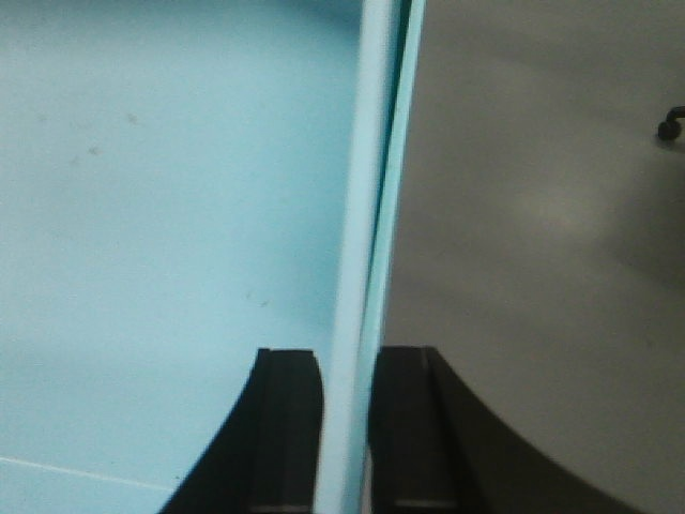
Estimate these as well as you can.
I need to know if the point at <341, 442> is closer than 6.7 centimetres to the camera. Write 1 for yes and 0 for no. 0
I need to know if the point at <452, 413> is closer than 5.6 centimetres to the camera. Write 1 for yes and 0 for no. 0
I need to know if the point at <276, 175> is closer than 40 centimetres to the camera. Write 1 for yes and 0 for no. 1
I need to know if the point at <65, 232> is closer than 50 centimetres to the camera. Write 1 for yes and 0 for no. 1
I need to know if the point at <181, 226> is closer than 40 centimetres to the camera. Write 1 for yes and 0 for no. 1
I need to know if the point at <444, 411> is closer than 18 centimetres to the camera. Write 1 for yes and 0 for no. 1
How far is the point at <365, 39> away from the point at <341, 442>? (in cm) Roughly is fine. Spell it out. ten centimetres
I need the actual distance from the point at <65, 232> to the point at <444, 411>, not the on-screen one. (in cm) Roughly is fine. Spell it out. eighteen centimetres
